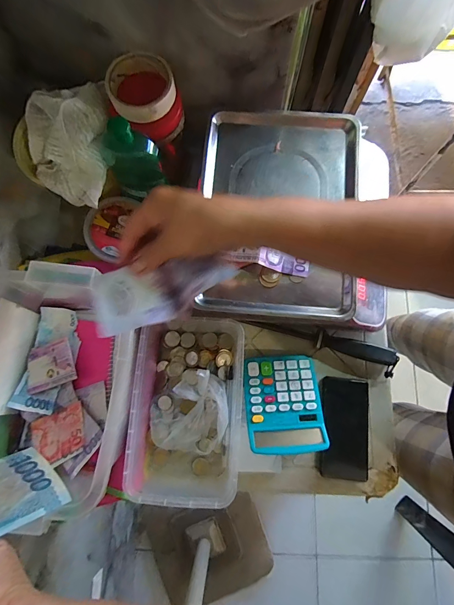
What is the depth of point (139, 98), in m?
0.41
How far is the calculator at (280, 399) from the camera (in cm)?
48.8
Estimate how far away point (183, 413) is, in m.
0.44
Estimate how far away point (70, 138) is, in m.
0.41
